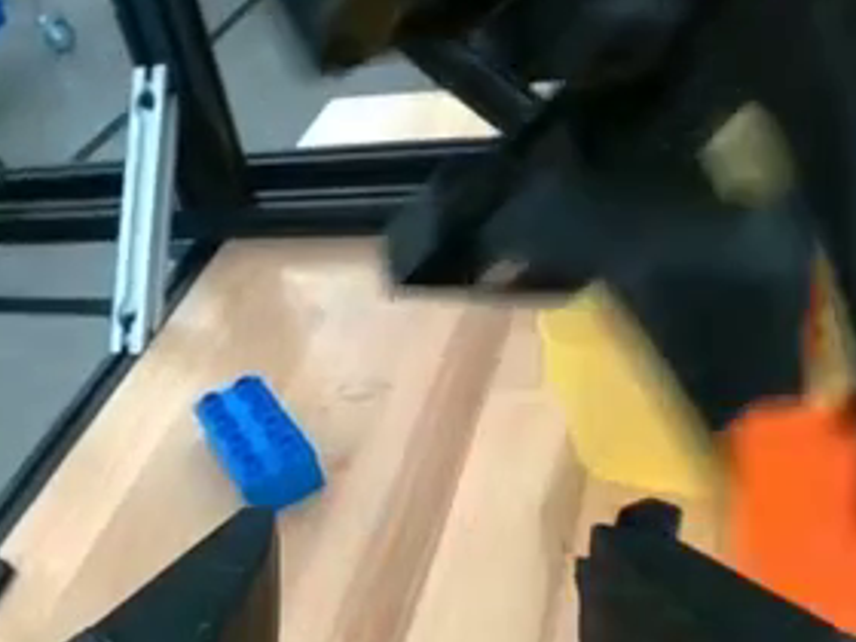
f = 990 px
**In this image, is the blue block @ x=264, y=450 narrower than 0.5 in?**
No.

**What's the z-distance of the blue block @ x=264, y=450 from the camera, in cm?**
39.0 cm.

